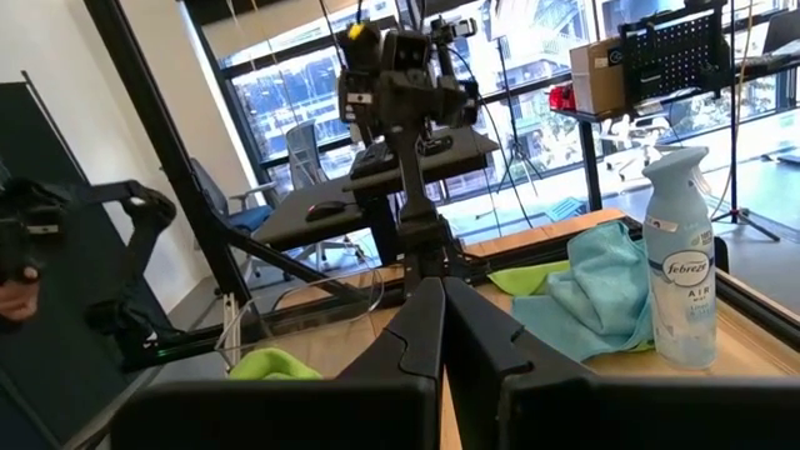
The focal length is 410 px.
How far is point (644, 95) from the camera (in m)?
2.186
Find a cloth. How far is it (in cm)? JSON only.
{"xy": [268, 363], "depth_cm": 48.0}
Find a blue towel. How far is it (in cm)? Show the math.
Location: (590, 319)
Endpoints: (568, 270), (643, 342)
Size in pixels = √((643 − 568)² + (342 − 270)²) = 104 px
True size ≈ 13.6 cm
Distance = focal length × true size / size in pixels = 410 × 13.6 / 104 = 53.6 cm
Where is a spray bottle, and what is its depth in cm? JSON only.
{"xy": [679, 231], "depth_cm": 38.9}
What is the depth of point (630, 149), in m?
3.461
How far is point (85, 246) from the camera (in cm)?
230.3
